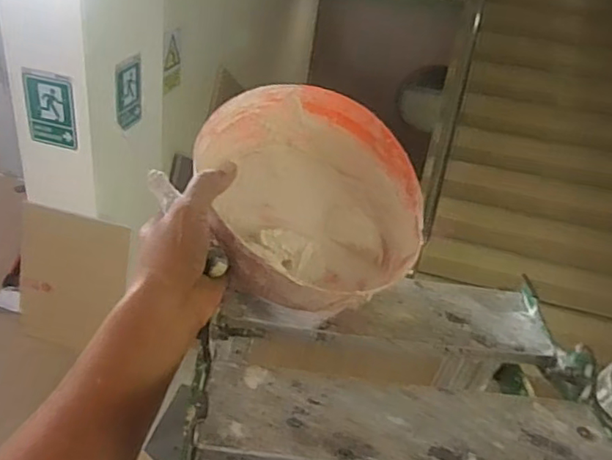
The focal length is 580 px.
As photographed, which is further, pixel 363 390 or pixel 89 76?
pixel 89 76

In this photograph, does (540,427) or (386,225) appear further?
(386,225)

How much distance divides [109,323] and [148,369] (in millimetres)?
43

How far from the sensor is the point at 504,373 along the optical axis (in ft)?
2.017

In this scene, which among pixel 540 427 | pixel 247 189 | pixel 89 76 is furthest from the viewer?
pixel 89 76

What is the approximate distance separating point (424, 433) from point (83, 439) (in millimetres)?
224

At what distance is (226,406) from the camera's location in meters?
0.379

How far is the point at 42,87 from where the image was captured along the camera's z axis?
2.594 m

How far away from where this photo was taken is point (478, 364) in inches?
23.67

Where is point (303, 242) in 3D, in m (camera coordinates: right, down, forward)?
(-0.004, 0.012, 0.522)

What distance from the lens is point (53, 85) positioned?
8.599 ft

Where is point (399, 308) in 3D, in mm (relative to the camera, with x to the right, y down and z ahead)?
(79, 69, 515)

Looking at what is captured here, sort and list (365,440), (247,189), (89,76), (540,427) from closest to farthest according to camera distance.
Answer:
1. (365,440)
2. (540,427)
3. (247,189)
4. (89,76)

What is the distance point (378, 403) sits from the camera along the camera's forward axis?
407 millimetres

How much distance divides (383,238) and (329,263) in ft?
0.220

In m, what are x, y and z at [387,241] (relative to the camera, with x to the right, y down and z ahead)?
(0.075, 0.012, 0.562)

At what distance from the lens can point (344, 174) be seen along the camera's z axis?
1.959 ft

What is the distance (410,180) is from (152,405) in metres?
0.315

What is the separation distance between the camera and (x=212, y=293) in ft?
1.402

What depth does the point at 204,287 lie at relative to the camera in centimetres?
42.2

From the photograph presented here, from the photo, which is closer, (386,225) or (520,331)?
(520,331)

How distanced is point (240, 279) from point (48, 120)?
99.89 inches

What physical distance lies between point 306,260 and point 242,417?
171mm
